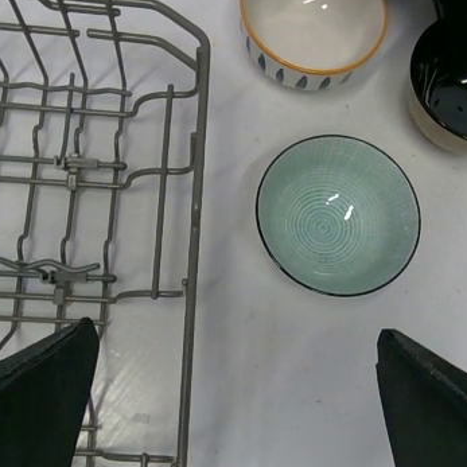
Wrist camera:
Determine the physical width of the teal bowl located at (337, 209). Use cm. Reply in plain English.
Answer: A grasp on the teal bowl located at (337, 209) requires a jaw opening of about 11.3 cm.
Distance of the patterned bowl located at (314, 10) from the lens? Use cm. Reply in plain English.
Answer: The patterned bowl located at (314, 10) sits 43.9 cm from the camera.
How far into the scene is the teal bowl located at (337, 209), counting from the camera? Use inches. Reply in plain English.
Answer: Along the camera's viewing axis, the teal bowl located at (337, 209) is 15.5 in out.
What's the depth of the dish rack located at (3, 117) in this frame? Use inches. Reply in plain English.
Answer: The camera is separated from the dish rack located at (3, 117) by 15.4 in.
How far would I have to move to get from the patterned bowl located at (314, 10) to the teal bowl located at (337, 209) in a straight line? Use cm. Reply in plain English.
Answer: The distance of the patterned bowl located at (314, 10) from the teal bowl located at (337, 209) is about 18.0 cm.
